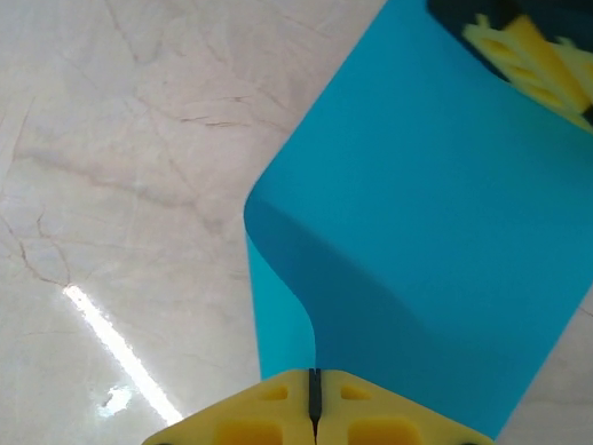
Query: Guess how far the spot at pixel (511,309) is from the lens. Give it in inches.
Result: 4.8 inches, roughly.
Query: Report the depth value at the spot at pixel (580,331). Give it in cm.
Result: About 11.9 centimetres.
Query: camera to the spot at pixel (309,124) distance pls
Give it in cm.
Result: 13.8 centimetres or so.
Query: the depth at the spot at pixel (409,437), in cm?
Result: It's roughly 6.9 centimetres from the lens.
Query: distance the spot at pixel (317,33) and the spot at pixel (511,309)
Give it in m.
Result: Approximately 0.102 metres.
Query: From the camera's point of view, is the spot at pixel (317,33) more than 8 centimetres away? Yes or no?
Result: yes
